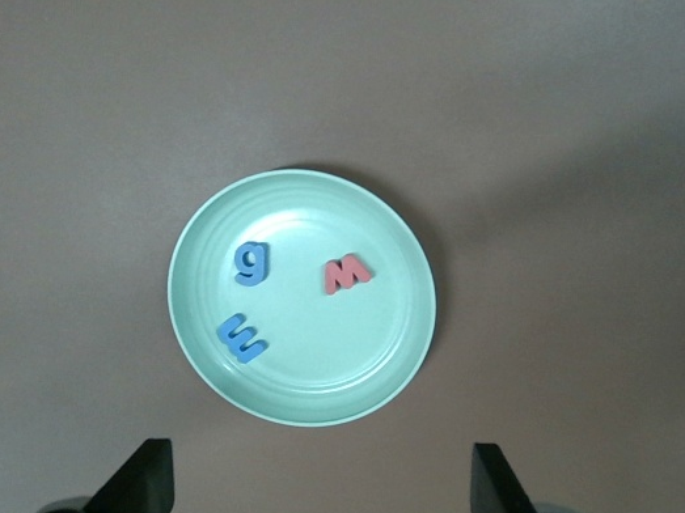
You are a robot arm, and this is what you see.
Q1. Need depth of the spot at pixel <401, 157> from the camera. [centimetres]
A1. 36.6

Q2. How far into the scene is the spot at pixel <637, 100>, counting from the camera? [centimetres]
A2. 33.9

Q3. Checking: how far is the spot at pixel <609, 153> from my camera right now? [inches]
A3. 13.7

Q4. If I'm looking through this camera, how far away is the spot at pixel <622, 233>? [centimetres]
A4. 36.0

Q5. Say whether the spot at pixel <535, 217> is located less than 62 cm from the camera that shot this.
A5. yep

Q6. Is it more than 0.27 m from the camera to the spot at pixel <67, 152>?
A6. yep

